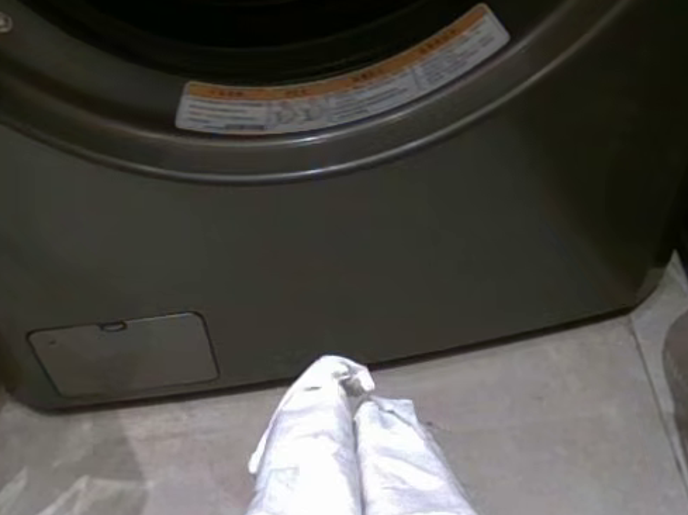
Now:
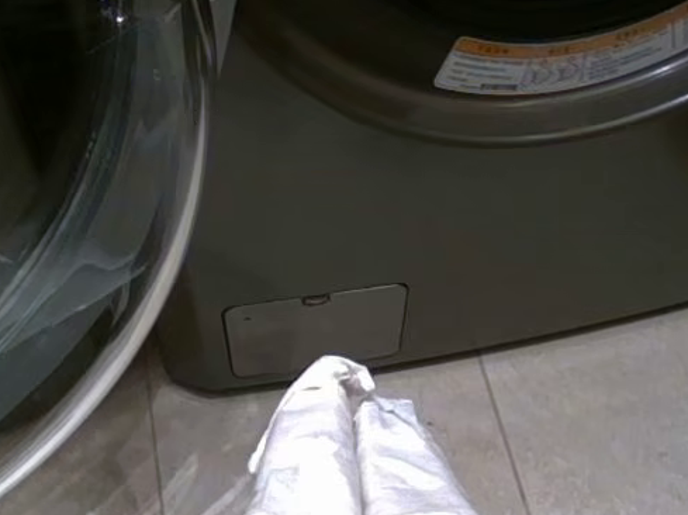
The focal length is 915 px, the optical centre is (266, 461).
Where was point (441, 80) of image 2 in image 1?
[182, 122]
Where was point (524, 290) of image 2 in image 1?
[329, 321]
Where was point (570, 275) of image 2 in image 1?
[375, 306]
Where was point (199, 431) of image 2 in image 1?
[33, 447]
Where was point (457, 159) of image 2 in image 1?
[205, 197]
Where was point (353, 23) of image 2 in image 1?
[72, 70]
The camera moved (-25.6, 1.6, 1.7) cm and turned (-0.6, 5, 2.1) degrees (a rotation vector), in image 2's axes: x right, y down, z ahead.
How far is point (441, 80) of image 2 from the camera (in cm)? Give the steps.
In image 1: (182, 122)
Lens distortion: small
Without the rotation = (182, 122) rotated by (0.6, -5, -2.1) degrees = (87, 112)
Shift in x = 87 - 441 = -354 px
Pixels from centre = 87 - 266 = -179 px
Depth = (focal length * move right - pixels from centre * move ahead) / shift = (915 * (-25.6) - (-179) * 1.7) / (-354) = (-23424 - (-304.3)) / (-354) = -23119.7 / (-354) = 65.3 cm
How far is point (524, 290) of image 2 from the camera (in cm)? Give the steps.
In image 1: (329, 321)
Lens distortion: small
Without the rotation = (329, 321) rotated by (0.6, -5, -2.1) degrees = (244, 311)
Shift in x = 244 - 524 = -280 px
Pixels from centre = 244 - 266 = -22 px
Depth = (focal length * move right - pixels from centre * move ahead) / shift = (915 * (-25.6) - (-22) * 1.7) / (-280) = (-23424 - (-37.4)) / (-280) = -23386.6 / (-280) = 83.5 cm
